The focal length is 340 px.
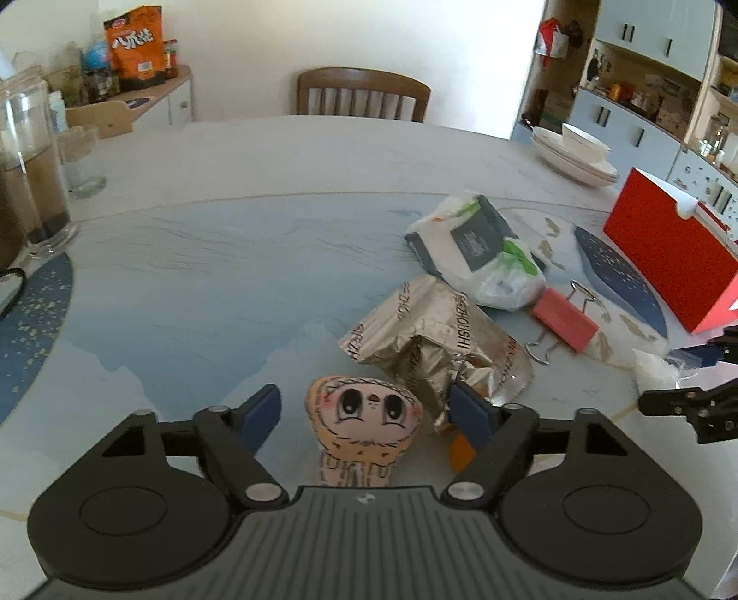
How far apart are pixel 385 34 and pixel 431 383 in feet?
4.089

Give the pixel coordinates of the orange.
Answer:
(461, 449)

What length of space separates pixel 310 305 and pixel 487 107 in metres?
1.397

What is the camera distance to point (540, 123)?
243.8 cm

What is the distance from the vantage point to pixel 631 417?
18.9cm

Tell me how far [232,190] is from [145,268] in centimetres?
13.6

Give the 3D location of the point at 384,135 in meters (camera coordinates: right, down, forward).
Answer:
(0.030, -0.278, 0.509)

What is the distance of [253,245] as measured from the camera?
265 millimetres

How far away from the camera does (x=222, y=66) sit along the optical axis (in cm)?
87.0

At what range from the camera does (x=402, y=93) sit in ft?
3.342

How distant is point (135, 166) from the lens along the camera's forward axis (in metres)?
0.356

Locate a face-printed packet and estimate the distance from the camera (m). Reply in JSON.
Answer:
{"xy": [364, 415], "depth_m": 0.142}

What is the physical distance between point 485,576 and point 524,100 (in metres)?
3.482

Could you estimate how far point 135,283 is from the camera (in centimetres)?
21.8

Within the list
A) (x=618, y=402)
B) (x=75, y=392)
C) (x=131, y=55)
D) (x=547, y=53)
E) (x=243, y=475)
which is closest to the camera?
(x=243, y=475)

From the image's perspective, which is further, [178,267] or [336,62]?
[336,62]

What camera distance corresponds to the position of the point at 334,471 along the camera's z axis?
136 millimetres

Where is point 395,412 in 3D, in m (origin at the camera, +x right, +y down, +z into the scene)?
(0.013, 0.046, 0.145)

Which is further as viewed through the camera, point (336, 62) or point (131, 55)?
point (336, 62)
